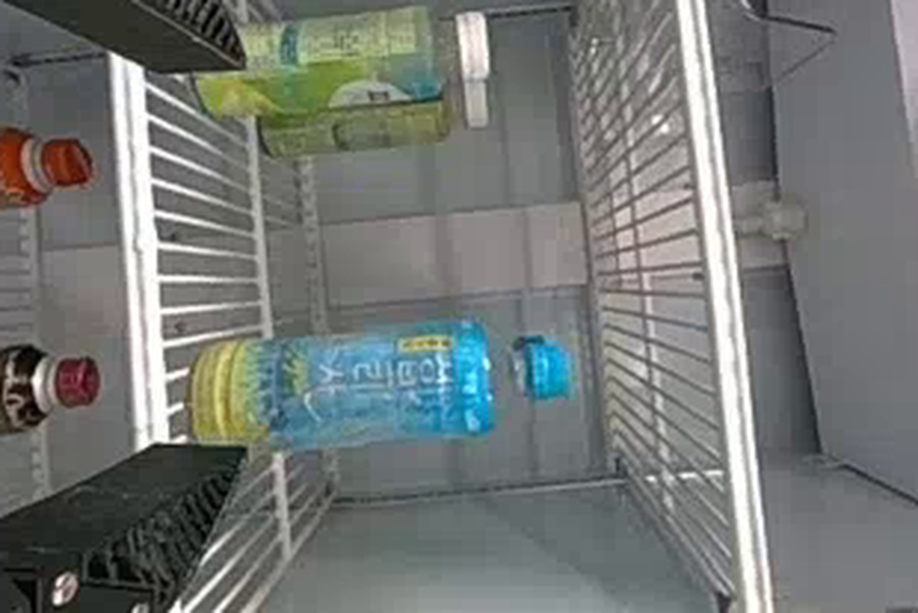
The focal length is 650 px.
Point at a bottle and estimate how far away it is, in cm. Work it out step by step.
Pixel: (7, 386)
Edge pixels: (12, 349), (21, 431)
Size in the image = √((21 - 12)² + (431 - 349)²) = 82 px
True size ≈ 6.2 cm
Distance = focal length · true size / size in the image = 650 · 6.2 / 82 = 49.1 cm
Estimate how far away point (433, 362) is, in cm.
34.2
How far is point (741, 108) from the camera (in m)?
0.655
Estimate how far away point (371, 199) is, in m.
0.667
